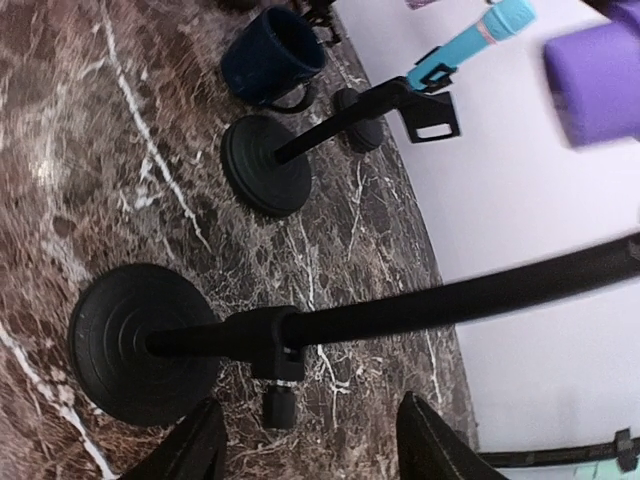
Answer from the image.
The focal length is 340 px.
Query: Could you work out the 3D offset from the gripper's fingertips to the dark blue mug? Three numbers please, in cm, along the camera axes: x right, y down, z forward.
Result: -3.2, -22.5, 19.4
